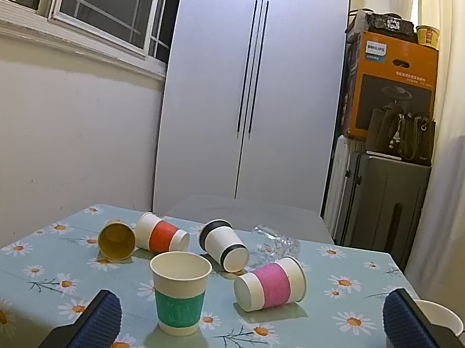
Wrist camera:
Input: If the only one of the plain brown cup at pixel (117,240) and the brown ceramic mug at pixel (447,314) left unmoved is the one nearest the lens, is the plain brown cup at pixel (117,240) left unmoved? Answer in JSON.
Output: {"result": "no"}
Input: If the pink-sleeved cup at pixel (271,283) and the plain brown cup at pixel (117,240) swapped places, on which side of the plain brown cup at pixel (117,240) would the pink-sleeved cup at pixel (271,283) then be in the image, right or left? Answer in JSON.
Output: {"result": "left"}
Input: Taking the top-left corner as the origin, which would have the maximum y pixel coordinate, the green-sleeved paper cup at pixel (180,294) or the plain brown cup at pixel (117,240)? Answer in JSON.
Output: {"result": "the green-sleeved paper cup"}
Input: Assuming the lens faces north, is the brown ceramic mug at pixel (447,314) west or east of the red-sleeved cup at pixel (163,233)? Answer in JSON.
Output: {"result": "east"}
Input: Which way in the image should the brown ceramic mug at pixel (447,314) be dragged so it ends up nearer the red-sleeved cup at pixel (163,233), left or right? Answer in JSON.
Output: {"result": "left"}
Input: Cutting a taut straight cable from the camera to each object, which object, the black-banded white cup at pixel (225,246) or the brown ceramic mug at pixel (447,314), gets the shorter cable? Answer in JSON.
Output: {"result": "the brown ceramic mug"}
